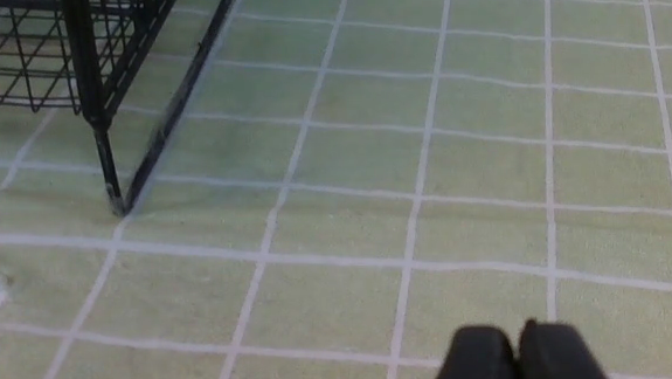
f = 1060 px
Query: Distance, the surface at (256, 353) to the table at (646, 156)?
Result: 7.1 in
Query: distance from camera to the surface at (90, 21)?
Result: It's 14.1 in away.
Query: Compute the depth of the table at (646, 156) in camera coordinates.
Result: I'd say 16.5 in.
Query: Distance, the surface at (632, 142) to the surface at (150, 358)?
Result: I get 8.2 in.
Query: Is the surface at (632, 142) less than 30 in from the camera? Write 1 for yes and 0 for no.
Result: 1
